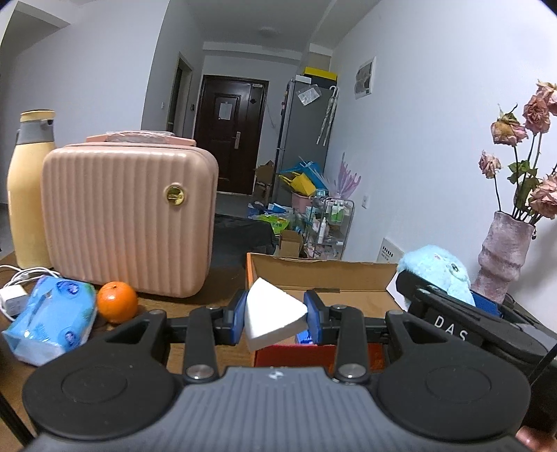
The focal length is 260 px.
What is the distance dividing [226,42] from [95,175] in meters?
4.568

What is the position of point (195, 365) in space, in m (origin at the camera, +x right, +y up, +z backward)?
(-0.022, -0.036, -0.062)

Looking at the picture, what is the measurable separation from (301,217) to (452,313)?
98.33 inches

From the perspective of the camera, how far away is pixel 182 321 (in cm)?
9.8

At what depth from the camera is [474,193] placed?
2.678 feet

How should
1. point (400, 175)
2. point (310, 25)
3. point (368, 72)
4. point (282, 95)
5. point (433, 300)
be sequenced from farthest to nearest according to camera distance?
point (282, 95), point (310, 25), point (368, 72), point (400, 175), point (433, 300)

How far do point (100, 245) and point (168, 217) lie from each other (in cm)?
13.1

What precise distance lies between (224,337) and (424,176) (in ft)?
4.467

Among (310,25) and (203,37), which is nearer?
(310,25)

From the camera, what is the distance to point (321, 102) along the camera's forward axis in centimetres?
269.6

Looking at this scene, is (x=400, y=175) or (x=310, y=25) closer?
(x=400, y=175)

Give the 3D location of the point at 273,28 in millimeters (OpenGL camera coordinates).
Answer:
(-54, 2907, -2873)

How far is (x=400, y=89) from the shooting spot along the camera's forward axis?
1373 mm

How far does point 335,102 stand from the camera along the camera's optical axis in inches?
105.78

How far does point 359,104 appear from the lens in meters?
2.059

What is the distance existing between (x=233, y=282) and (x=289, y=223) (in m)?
2.275

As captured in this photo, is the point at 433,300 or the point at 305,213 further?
the point at 305,213

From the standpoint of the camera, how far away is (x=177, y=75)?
310.8 cm

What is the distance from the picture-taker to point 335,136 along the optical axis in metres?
2.650

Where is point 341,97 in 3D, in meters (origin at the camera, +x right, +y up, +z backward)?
(0.706, 1.474, -2.526)

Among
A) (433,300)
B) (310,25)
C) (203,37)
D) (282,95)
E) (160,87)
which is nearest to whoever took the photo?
(433,300)

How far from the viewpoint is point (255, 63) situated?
392.8 centimetres

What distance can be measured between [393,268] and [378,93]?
1.707 metres
